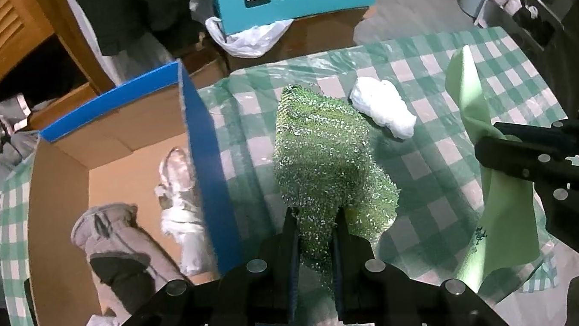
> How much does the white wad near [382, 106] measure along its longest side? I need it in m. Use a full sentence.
The physical length of the white wad near [382, 106] comes to roughly 0.088 meters.
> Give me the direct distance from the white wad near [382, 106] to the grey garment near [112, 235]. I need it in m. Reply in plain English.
Straight-line distance, the white wad near [382, 106] to the grey garment near [112, 235]: 0.339 meters.
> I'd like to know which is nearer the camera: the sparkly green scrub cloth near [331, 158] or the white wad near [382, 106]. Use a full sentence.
Comparing how far the sparkly green scrub cloth near [331, 158] and the white wad near [382, 106] are from the camera, the nearer is the sparkly green scrub cloth.
